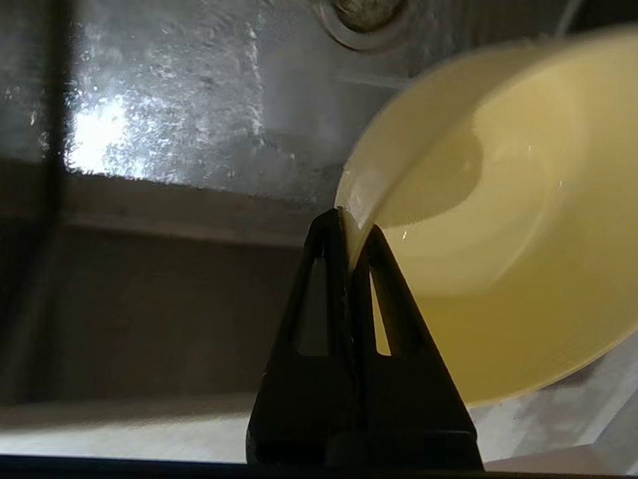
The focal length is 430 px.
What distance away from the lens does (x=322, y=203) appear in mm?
486

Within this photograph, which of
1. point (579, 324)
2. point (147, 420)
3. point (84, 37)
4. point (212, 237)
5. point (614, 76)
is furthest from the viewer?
point (212, 237)

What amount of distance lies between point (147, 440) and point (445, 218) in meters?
0.225

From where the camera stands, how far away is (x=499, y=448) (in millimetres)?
430

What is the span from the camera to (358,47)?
0.425m

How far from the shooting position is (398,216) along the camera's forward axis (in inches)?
6.54

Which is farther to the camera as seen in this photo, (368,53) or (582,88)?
(368,53)

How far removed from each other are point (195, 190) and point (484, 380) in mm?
329

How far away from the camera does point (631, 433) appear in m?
0.483

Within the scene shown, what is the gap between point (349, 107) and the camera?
1.474ft

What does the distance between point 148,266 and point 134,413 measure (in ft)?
0.482

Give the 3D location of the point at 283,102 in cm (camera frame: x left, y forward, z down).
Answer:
(3.4, 41.9, -13.1)

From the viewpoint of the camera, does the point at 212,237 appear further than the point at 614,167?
Yes

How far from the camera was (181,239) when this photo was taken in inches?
16.58

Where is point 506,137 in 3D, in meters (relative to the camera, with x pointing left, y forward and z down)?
(-0.066, 0.157, -0.036)

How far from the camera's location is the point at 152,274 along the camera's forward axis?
36.0cm

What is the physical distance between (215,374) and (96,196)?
20.4 centimetres

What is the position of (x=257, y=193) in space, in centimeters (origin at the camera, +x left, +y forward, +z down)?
(6.3, 44.6, -4.7)

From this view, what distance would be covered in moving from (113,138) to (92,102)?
0.108 feet

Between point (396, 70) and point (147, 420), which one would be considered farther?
point (396, 70)

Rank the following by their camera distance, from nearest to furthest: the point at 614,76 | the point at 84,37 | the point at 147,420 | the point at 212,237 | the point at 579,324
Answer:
1. the point at 614,76
2. the point at 579,324
3. the point at 147,420
4. the point at 84,37
5. the point at 212,237

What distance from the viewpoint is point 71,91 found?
342 mm

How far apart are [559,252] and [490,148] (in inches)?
1.92
